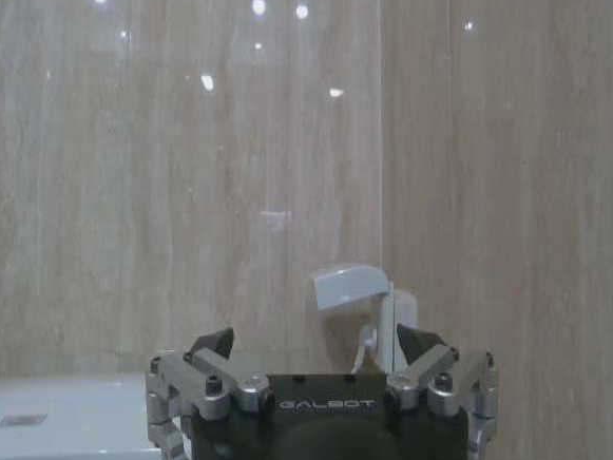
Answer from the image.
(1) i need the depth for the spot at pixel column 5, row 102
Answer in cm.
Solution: That's 57.1 centimetres.
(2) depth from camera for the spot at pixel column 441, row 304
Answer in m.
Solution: Roughly 0.435 metres from the viewpoint.
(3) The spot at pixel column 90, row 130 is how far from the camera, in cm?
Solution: About 58.4 centimetres from the camera.
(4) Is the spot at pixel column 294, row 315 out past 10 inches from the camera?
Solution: yes
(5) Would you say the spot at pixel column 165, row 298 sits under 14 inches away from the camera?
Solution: no
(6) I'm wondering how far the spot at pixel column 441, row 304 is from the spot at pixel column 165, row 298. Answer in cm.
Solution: ~43.5 centimetres
